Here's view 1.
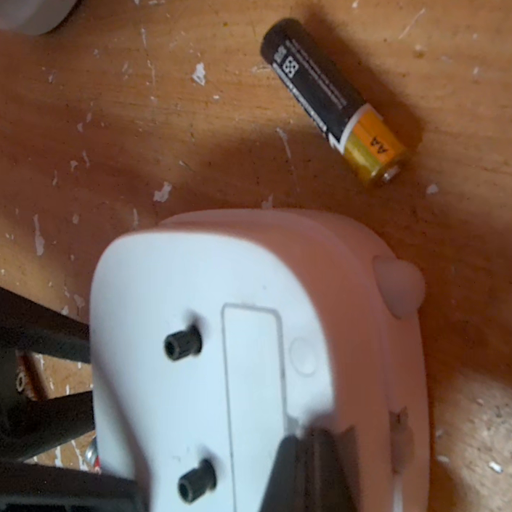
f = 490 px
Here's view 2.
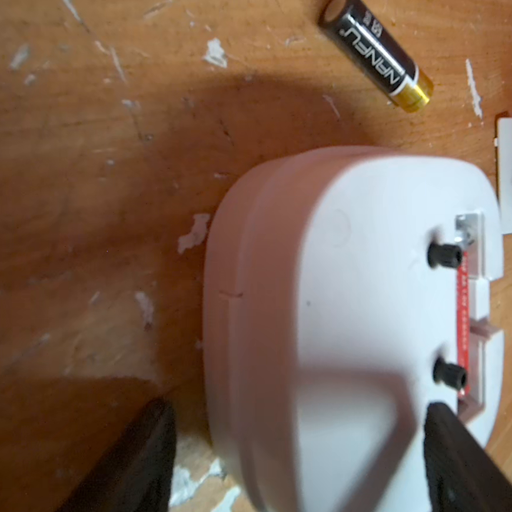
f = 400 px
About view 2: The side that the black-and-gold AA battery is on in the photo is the right.
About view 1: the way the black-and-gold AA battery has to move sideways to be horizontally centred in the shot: left.
